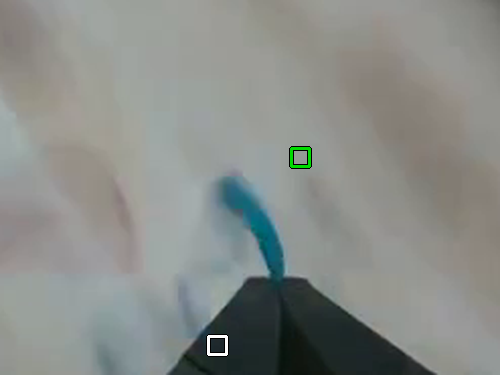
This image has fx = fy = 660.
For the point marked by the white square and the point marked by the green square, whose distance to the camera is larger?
point marked by the green square

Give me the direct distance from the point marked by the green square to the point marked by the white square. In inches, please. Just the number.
8.3

